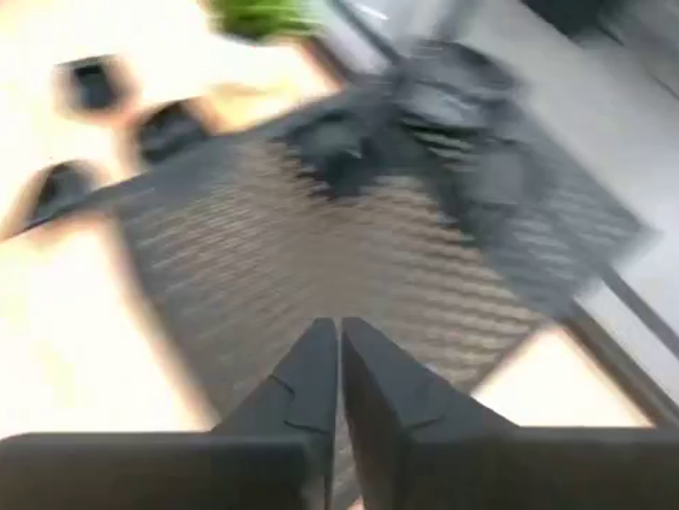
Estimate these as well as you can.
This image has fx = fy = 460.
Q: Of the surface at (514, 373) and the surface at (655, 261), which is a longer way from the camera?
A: I think the surface at (655, 261).
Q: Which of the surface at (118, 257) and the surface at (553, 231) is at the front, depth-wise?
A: The surface at (118, 257) is nearer the lens.
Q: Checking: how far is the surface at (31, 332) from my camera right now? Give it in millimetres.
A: 333 mm.
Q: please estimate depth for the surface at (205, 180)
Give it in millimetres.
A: I'd say 273 mm.
